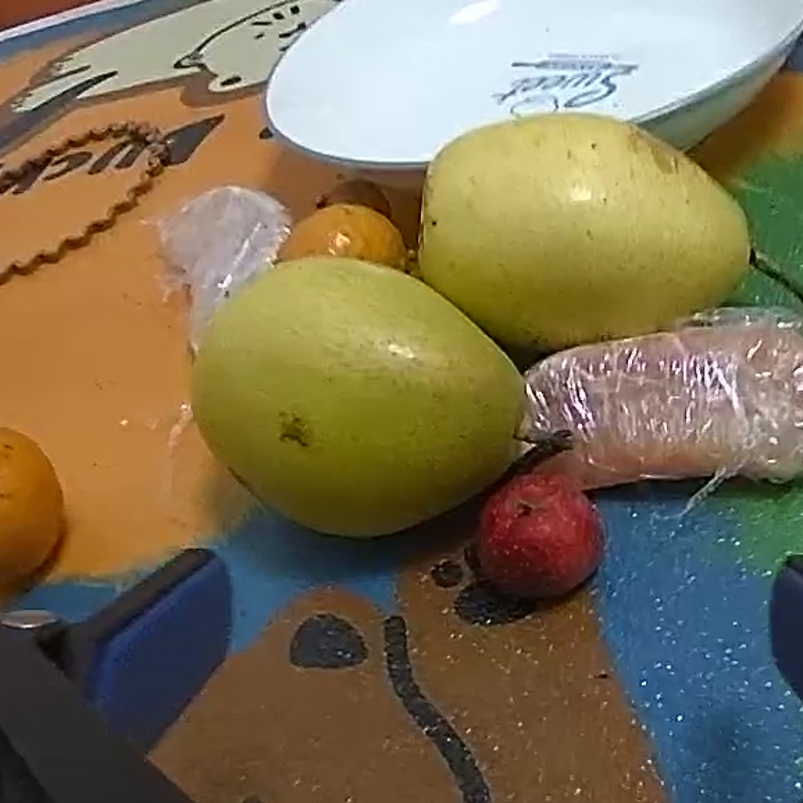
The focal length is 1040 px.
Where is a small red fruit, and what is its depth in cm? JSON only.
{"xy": [539, 534], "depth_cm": 20.7}
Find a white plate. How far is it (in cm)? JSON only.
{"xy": [553, 40], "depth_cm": 41.4}
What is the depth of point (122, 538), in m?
0.264
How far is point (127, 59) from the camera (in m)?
0.586
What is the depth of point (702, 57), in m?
0.369
